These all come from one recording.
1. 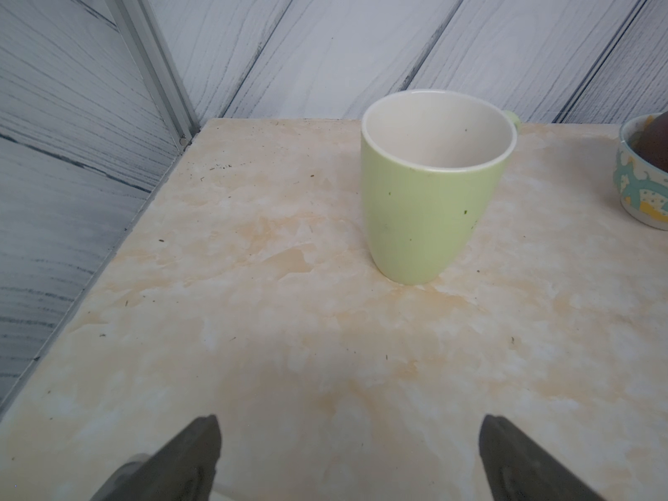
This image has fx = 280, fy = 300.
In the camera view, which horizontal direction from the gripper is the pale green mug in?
right
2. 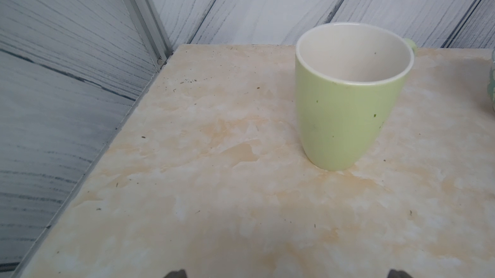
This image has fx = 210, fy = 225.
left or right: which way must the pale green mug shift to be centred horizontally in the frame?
left
